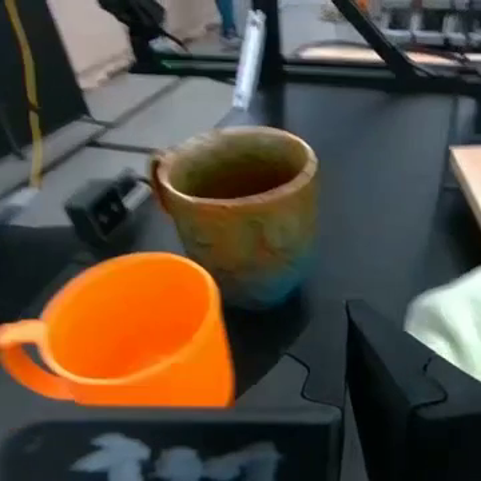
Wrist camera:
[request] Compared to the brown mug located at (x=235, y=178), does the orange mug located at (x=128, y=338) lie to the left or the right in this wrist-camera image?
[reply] Left
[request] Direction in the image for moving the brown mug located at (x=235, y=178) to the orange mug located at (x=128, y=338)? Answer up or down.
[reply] Down
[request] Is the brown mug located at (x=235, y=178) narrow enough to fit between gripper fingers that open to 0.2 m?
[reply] Yes
